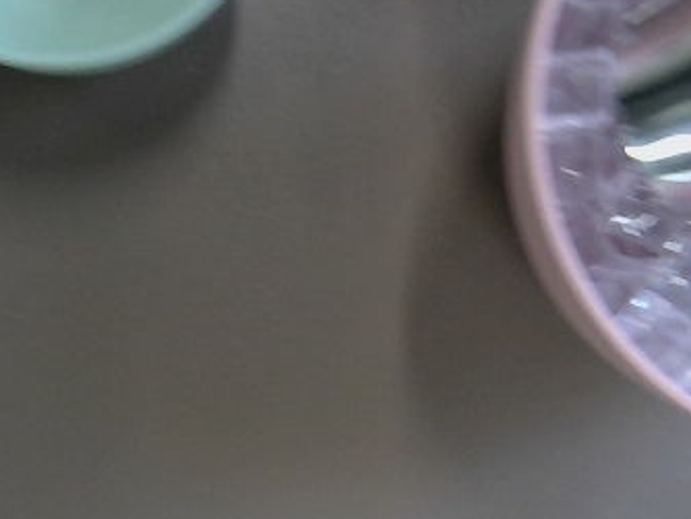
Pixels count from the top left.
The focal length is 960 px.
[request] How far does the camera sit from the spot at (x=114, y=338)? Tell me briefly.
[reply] Roughly 33.3 cm from the viewpoint.
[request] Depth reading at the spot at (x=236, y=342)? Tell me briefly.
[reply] Estimated at 33.9 cm.
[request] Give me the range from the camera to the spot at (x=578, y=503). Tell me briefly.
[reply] 35.1 cm or so.
